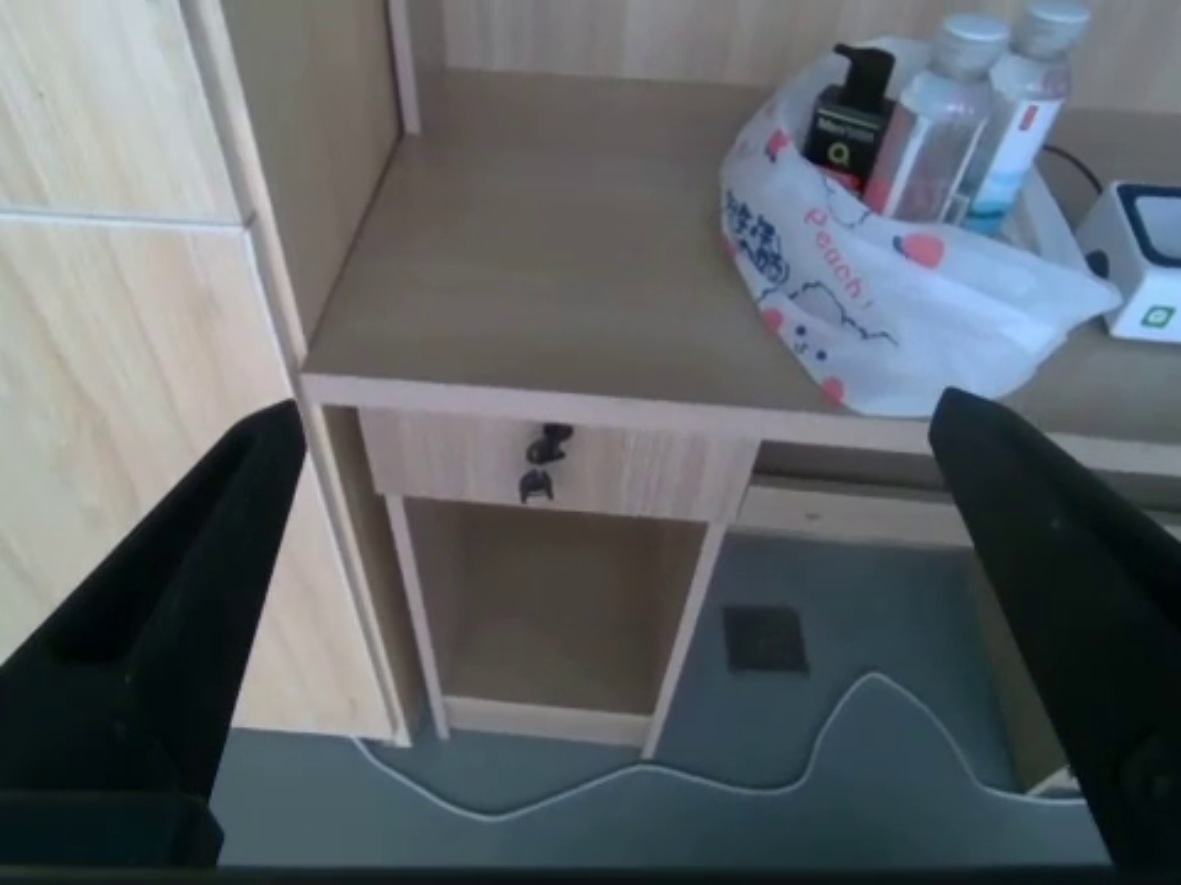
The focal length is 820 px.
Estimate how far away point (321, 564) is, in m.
0.680
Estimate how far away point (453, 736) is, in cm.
102.2
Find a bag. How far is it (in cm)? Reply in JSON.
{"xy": [914, 308], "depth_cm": 47.0}
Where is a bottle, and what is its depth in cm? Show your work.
Location: (946, 99)
Endpoints: (899, 98), (978, 133)
Span in the image = √((978 - 899)² + (133 - 98)²) = 86 px
Actual span ≈ 5.0 cm
Depth = focal length · actual span / span in the image = 820 · 5.0 / 86 = 47.7 cm
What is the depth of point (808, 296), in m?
0.517
